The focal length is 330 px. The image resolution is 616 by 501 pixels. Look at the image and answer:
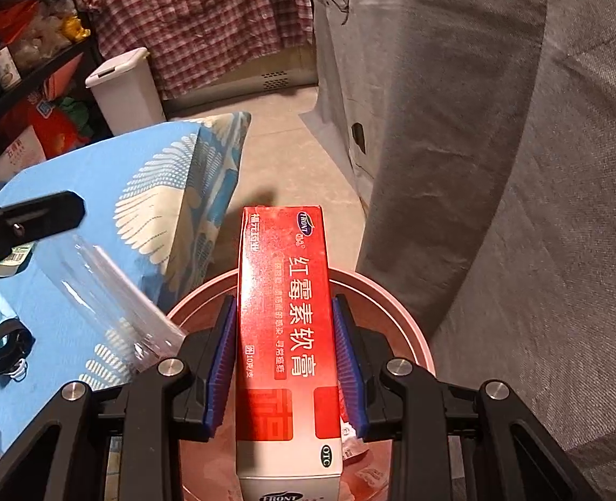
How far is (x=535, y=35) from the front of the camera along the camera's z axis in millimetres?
132

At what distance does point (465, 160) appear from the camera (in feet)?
0.760

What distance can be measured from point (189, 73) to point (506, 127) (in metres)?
1.173

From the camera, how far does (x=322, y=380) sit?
10.1 cm

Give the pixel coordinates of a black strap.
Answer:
[4, 350]

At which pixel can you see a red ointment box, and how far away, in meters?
[285,320], 0.112 meters

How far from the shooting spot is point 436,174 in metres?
0.260

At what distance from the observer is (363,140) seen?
53.8 centimetres

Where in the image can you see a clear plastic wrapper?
(117, 296)

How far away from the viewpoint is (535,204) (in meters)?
0.176

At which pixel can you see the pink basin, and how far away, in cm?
(414,331), 26.0 cm

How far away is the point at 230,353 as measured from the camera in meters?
0.099

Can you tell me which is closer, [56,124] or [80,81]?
[56,124]

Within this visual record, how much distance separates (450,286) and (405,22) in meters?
0.252

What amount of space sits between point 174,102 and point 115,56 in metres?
0.326

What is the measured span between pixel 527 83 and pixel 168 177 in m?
0.385

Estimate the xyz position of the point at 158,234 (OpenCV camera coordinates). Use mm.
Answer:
(-155, -15, 319)

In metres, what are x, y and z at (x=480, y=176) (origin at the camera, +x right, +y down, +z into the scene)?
(0.135, -0.055, 0.229)

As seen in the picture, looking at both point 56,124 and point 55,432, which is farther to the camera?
point 56,124

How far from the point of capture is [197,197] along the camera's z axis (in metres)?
0.417
